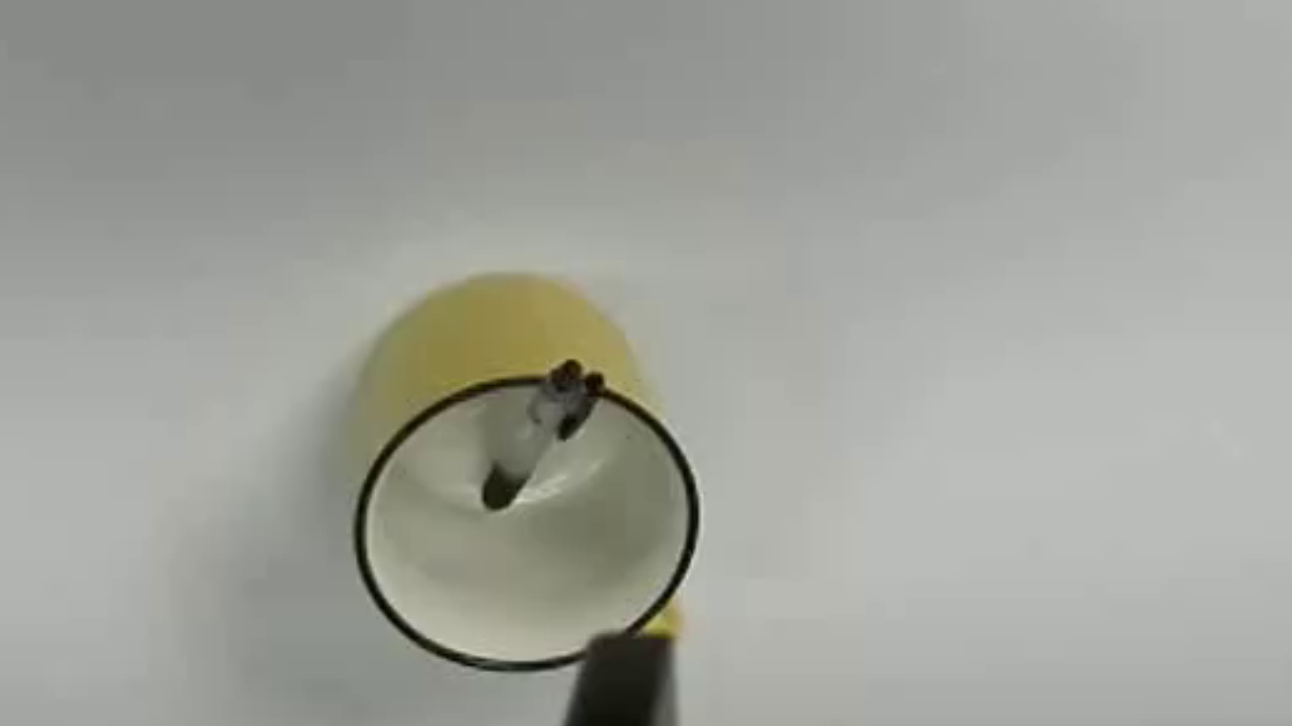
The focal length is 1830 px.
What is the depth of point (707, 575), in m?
0.63
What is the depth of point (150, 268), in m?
0.54
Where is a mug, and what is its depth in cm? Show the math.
Location: (532, 507)
Edge pixels: (520, 275), (530, 669)
Apparent span = sqrt((530 - 520)**2 + (669 - 275)**2) = 394 px
Real span ~ 11.7 cm
Distance = focal length * real span / apparent span = 1830 * 11.7 / 394 = 54.3 cm
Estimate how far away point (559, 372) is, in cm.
47.2
